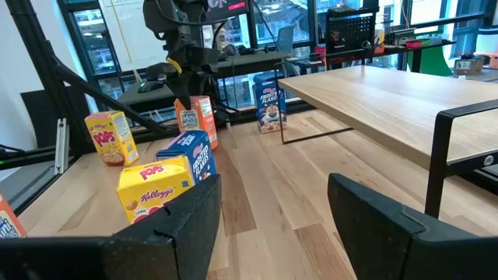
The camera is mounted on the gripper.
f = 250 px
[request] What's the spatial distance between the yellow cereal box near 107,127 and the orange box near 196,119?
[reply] About 7.6 inches
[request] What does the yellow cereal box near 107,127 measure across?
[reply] About 3.3 inches
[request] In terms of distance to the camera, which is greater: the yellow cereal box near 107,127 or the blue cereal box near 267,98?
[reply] The blue cereal box
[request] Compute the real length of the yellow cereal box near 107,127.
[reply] About 5.0 inches
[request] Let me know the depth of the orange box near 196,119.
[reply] About 22.2 inches
